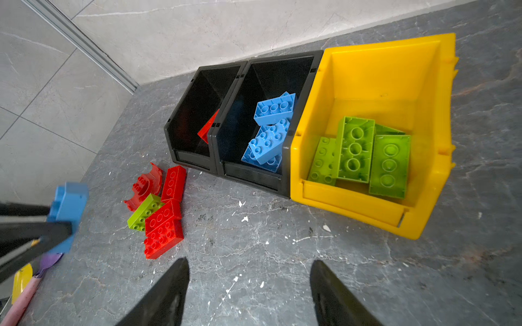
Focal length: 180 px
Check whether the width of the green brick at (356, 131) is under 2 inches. Yes
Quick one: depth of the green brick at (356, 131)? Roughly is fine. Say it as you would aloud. Eight inches
